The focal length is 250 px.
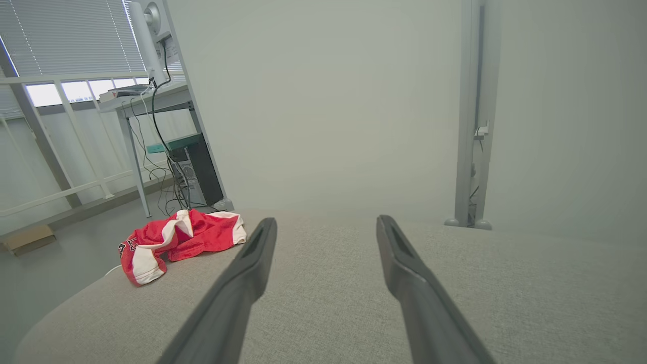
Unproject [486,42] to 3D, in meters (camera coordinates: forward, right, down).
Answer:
(0.525, 0.351, -0.301)

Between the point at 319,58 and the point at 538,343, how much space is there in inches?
28.95

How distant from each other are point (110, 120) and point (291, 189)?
2089 millimetres

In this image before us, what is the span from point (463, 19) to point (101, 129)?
266.5 cm

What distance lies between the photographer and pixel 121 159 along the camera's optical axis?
218.3 centimetres

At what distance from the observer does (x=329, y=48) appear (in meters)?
0.690

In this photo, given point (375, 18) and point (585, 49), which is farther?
point (375, 18)

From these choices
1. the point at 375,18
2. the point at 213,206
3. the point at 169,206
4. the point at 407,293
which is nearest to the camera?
the point at 407,293

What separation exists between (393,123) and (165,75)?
1.113 meters

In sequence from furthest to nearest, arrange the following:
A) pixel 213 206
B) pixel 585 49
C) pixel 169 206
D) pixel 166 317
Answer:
pixel 169 206 → pixel 213 206 → pixel 585 49 → pixel 166 317

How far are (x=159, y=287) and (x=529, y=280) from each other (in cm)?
50.6

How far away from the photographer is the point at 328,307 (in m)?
0.288

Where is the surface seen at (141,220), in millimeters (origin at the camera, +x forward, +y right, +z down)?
(1913, -1397, 294)

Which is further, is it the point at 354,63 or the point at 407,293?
the point at 354,63

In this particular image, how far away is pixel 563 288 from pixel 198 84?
1.188 metres

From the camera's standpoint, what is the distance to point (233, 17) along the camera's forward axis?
806mm

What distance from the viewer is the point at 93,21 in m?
1.973

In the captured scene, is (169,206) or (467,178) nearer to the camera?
(467,178)

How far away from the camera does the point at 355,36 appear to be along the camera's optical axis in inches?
25.36

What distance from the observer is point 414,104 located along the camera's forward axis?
63.4 centimetres

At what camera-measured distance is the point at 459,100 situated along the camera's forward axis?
58.5cm

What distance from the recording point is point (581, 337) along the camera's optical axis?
0.207 metres

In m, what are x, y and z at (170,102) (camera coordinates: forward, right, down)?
(1.125, -0.690, -0.363)
